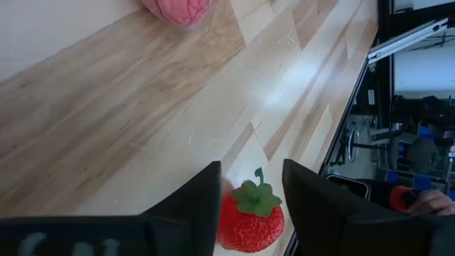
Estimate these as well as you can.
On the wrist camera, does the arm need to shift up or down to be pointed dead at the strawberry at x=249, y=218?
down
